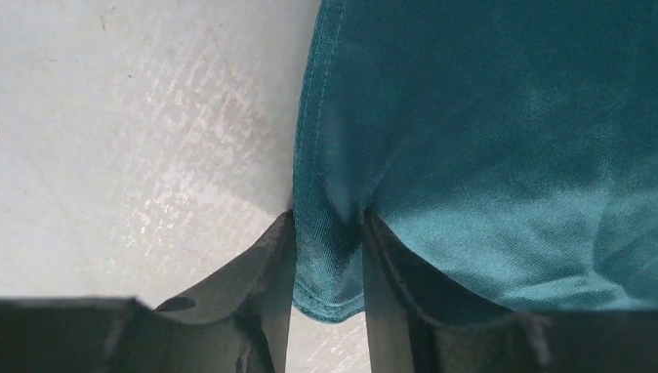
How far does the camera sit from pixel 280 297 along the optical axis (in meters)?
0.093

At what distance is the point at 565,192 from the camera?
0.473ft

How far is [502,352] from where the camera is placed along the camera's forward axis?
0.120 feet

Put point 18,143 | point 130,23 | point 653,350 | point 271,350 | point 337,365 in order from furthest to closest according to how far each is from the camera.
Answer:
1. point 337,365
2. point 18,143
3. point 130,23
4. point 271,350
5. point 653,350

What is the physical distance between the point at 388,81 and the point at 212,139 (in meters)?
0.058

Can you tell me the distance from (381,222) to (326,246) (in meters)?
0.031

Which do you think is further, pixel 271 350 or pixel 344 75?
pixel 344 75

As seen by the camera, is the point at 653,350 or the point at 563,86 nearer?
the point at 653,350

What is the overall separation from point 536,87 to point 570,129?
20 millimetres

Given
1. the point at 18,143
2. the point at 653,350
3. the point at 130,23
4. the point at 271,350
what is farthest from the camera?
the point at 18,143

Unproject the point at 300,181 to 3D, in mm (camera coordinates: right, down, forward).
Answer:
(-10, -2, 140)

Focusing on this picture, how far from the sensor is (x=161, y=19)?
0.114m

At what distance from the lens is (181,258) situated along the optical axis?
0.164 metres

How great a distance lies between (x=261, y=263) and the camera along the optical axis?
9.7 centimetres

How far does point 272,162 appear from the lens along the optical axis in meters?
0.140

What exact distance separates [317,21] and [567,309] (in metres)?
0.155

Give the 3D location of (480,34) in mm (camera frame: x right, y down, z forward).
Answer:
(43, -43, 116)

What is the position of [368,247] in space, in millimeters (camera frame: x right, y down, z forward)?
(11, 17, 120)

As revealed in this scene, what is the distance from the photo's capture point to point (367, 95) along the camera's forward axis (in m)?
0.126

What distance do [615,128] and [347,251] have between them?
0.098 meters

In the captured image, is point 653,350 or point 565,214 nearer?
point 653,350

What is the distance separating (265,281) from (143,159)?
0.076 meters

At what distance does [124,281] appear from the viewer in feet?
0.561
